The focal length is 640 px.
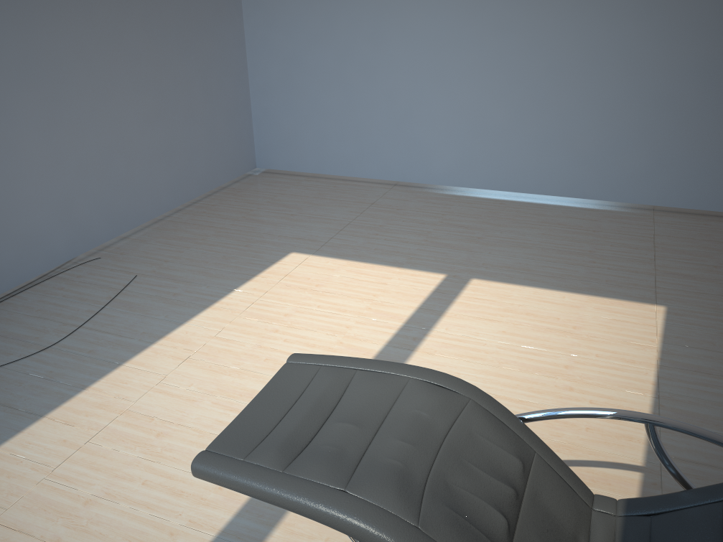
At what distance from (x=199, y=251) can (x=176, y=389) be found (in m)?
1.86

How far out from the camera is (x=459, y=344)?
141 inches

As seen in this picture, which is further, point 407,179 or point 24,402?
point 407,179

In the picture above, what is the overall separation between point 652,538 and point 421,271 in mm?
2784

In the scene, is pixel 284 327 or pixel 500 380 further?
pixel 284 327

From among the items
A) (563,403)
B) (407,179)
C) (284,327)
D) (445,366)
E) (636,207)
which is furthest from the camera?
(407,179)

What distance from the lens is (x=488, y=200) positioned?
232 inches

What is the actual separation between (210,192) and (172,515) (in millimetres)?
4184

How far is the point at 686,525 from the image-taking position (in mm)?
1791

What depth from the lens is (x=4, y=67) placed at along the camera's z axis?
13.1 ft

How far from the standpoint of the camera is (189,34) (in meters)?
5.58

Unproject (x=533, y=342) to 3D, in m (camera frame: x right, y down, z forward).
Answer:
(0.97, 0.40, 3.59)

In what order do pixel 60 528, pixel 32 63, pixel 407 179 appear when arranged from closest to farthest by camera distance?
pixel 60 528 → pixel 32 63 → pixel 407 179

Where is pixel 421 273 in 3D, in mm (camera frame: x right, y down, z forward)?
(416, 20, 4450)

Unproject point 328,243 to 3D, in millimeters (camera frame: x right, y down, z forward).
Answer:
(-260, -220, 5008)

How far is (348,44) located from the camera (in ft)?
19.7

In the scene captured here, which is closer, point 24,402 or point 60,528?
point 60,528

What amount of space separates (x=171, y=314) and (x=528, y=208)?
327 centimetres

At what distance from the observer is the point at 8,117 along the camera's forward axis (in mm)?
4060

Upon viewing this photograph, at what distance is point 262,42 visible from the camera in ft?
20.8

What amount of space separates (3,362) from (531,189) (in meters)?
4.46

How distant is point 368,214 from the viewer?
18.4 ft

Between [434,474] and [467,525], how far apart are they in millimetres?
163
